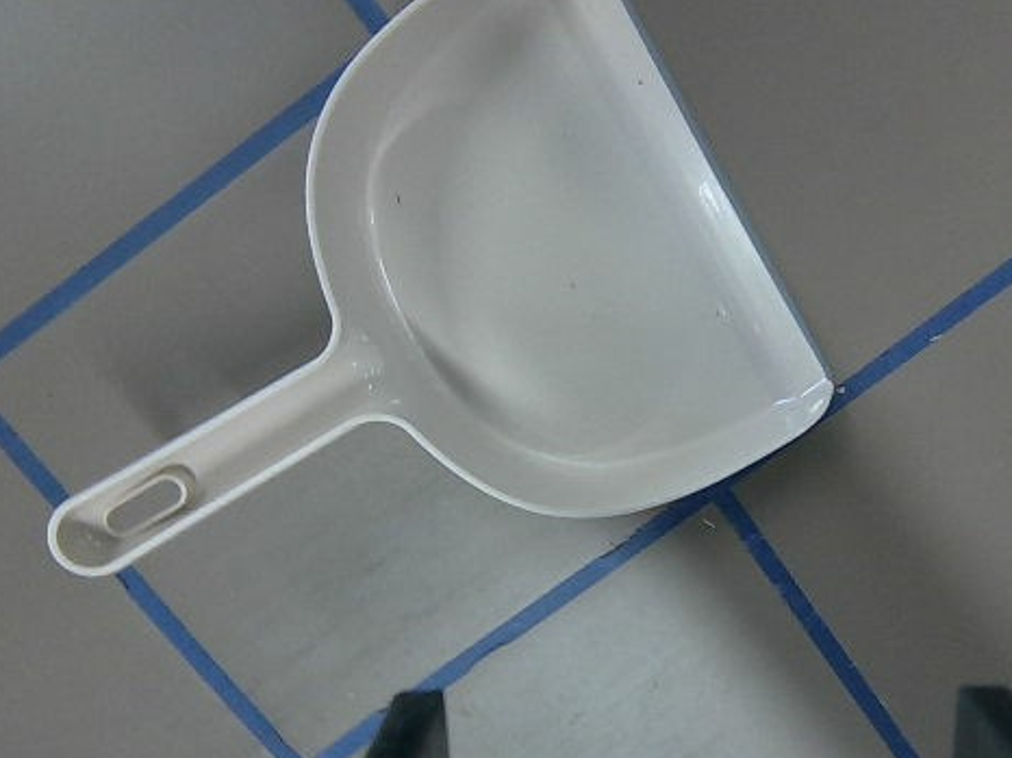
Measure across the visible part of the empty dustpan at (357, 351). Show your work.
Physical size ≈ 29.6 cm
Opposite edges: (50, 520), (709, 158)
Apparent size = √((709 - 50)² + (520 - 158)²) = 752 px
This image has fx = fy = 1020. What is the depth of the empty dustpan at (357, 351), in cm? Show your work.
Depth = focal length × physical size / apparent size = 1020 × 29.6 / 752 = 40.1 cm
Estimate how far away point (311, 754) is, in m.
0.48
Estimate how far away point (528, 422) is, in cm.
45.3
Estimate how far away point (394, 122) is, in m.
0.42
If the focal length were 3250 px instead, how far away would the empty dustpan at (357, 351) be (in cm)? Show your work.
Depth = focal length × physical size / apparent size = 3250 × 29.6 / 752 = 127.9 cm
